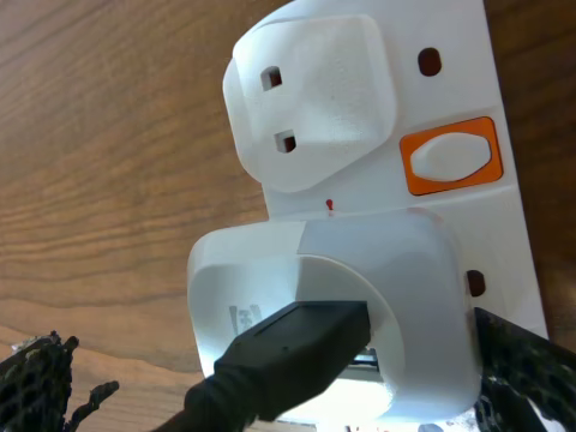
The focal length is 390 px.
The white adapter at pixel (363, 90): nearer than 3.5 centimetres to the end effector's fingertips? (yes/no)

no

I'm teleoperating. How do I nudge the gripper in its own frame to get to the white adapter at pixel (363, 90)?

right: 2.9 centimetres, up: 5.9 centimetres, forward: 3.0 centimetres

